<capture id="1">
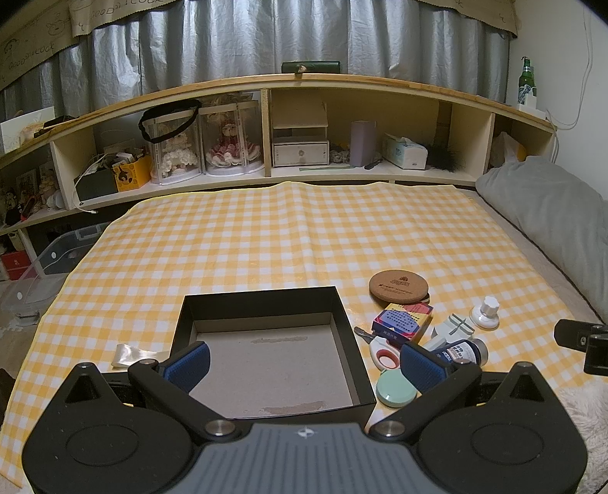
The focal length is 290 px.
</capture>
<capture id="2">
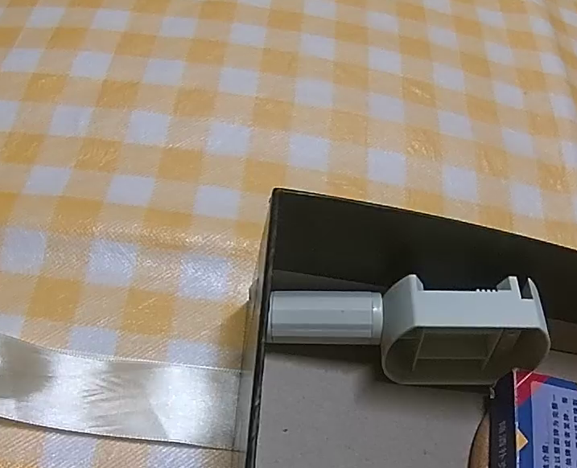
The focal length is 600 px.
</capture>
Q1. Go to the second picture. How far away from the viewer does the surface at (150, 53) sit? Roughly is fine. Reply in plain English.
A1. 312 mm from the camera.

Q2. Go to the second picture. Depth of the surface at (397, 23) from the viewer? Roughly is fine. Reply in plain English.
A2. The depth is 361 mm.

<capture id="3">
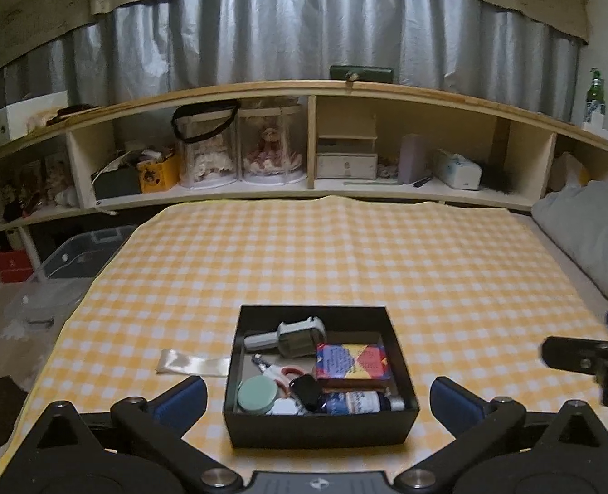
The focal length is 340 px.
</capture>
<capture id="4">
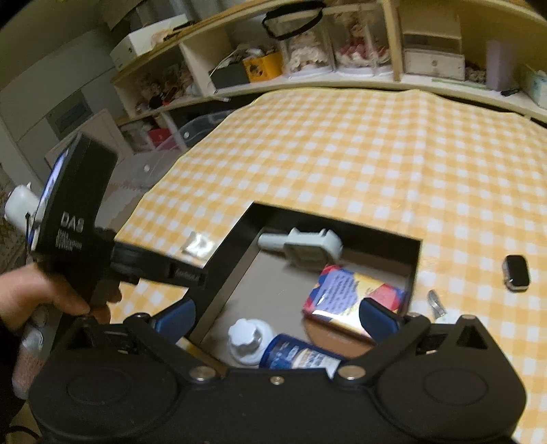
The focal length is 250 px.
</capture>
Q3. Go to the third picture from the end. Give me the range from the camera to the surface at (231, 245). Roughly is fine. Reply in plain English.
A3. I'd say 254 mm.

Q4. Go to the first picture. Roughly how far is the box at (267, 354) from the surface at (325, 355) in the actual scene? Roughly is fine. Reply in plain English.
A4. Around 74 mm.

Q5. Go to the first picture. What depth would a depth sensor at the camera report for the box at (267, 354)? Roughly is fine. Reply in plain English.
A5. Depth: 346 mm.

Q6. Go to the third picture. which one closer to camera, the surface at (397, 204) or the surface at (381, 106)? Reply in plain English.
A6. The surface at (397, 204), it seems.

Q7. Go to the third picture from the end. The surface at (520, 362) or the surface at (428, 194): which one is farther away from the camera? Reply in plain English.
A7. The surface at (428, 194), I'd say.

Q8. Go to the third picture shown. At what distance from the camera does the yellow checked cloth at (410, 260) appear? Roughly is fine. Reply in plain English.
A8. Maybe 649 mm.

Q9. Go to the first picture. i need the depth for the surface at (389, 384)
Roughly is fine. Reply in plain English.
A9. Maybe 298 mm.

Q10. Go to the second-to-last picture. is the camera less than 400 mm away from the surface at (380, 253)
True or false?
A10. false

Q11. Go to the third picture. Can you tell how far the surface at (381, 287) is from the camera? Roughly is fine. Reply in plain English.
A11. 581 mm, roughly.

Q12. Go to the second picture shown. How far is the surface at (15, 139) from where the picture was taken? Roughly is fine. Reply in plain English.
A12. 268 mm or so.

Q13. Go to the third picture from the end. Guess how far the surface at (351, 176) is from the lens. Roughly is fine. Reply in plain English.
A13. Looks like 289 mm.

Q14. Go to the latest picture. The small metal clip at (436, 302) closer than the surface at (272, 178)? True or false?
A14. true

